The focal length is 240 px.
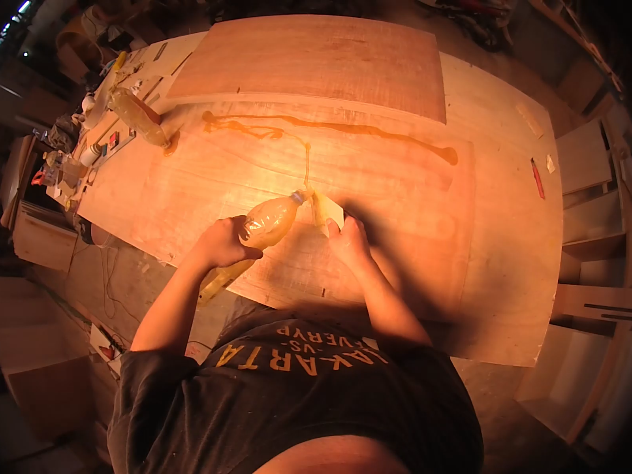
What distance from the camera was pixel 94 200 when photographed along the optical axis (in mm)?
836

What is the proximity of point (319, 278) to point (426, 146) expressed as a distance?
1.778ft

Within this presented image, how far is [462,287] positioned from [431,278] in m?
0.119

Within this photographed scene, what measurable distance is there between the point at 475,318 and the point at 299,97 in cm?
95.3

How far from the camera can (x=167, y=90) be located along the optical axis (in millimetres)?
861

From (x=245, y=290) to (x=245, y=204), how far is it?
0.265m

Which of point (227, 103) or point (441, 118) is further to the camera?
point (227, 103)

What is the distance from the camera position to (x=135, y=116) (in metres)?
0.623

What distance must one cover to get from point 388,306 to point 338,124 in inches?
22.90

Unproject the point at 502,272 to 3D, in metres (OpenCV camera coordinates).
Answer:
(0.635, 0.118, 0.638)

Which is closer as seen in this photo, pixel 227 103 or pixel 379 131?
pixel 379 131

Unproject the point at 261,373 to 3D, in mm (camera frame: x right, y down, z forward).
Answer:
(-57, 146, 227)

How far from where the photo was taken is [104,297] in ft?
5.518

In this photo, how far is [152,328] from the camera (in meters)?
0.300

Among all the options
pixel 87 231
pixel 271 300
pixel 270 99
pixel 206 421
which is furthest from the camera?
pixel 87 231

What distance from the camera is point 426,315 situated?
2.084 feet

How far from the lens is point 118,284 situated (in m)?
1.676

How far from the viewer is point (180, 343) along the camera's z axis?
342 mm

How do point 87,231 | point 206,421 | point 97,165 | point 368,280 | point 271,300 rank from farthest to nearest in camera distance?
point 87,231, point 97,165, point 271,300, point 368,280, point 206,421

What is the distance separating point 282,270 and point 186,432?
0.564 metres

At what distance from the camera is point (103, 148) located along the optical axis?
861 millimetres

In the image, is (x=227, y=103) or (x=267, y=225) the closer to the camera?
(x=267, y=225)

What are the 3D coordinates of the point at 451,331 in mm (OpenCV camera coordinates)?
(420, 287, 622)
